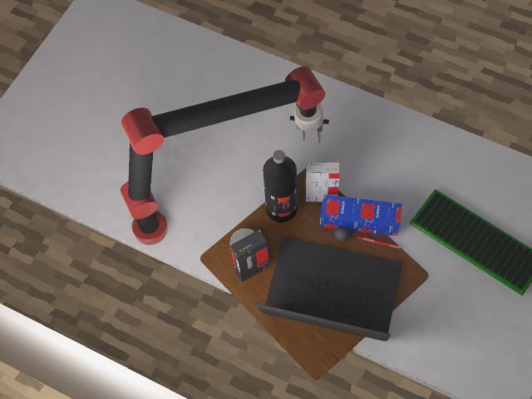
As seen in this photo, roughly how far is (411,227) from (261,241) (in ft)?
1.522

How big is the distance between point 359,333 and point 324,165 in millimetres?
453

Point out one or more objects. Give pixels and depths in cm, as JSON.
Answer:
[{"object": "box", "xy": [321, 179], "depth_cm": 233.5}, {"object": "laptop", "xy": [333, 288], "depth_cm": 232.4}]

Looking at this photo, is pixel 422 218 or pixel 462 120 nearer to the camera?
pixel 422 218

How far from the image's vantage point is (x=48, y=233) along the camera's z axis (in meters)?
3.208

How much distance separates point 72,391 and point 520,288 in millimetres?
1396

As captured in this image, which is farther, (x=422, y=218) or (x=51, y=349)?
(x=422, y=218)

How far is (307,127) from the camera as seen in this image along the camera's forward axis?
7.524 feet

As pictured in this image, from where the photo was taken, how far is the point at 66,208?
2.479m

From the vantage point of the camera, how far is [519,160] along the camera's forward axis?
2.492m

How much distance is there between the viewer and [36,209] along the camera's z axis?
325.5cm

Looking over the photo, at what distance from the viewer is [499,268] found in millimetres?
2334

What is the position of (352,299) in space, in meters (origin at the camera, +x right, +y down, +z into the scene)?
(0.230, 0.268, 2.310)

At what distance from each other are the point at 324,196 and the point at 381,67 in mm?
1248

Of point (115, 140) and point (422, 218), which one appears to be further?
point (115, 140)

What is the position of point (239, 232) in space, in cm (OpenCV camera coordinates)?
(-7.2, 9.1, 238.4)

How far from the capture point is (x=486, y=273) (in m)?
2.344

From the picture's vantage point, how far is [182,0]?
3.670 m
